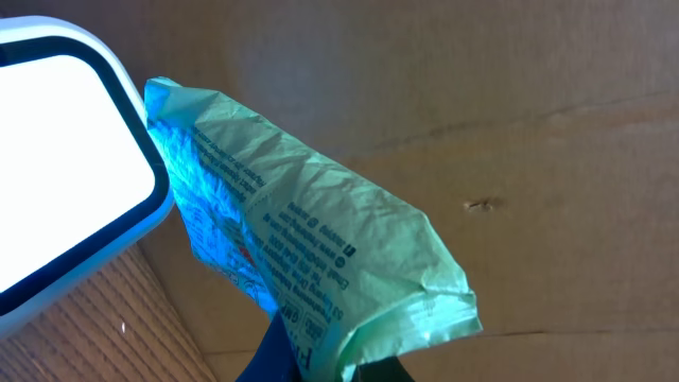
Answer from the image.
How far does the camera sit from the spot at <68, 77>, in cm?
Roughly 12.2 cm from the viewpoint.

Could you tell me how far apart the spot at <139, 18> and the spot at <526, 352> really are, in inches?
I'd say 11.8 in.

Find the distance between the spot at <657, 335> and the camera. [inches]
That's 7.7 in.

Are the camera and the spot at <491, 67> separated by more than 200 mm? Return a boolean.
False

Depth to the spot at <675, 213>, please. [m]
It's about 0.165 m away.

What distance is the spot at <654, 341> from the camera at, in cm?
About 19.6 cm from the camera.

